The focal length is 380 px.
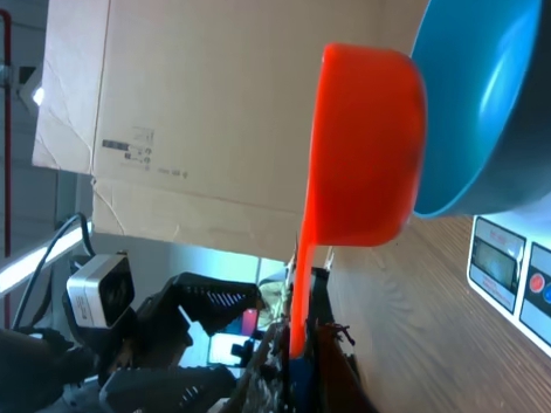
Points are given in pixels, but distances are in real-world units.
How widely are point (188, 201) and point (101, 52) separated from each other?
0.418 metres

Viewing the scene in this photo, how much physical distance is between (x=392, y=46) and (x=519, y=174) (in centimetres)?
71.4

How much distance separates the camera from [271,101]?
3.149ft

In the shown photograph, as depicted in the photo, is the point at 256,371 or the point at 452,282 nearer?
the point at 256,371

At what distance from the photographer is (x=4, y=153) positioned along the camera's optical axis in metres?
2.937

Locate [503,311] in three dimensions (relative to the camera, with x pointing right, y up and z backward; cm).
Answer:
(16.6, -7.7, -26.2)

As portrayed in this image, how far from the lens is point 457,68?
273mm

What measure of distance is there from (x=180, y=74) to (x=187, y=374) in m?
0.835

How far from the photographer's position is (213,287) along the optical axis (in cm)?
35.3

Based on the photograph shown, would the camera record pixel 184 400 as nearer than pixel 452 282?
Yes

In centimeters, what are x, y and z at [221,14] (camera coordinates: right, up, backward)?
(-12.3, 44.5, -89.2)

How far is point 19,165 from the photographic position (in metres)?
3.002

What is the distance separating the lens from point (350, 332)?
0.727m

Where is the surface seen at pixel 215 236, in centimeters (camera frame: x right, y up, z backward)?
(-16.7, -8.7, -110.8)

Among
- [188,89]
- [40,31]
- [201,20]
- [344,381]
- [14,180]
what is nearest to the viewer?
[344,381]

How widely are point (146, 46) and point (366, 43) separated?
52.6 cm

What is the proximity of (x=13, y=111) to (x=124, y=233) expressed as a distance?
2.378 metres

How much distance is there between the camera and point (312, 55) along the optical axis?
91.6 cm

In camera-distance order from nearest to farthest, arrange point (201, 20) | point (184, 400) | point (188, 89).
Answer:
point (184, 400)
point (201, 20)
point (188, 89)

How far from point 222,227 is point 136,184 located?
0.845ft

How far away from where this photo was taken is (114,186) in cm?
106.5

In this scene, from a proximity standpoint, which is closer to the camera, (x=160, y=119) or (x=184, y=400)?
(x=184, y=400)

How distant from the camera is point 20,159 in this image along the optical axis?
2987 millimetres
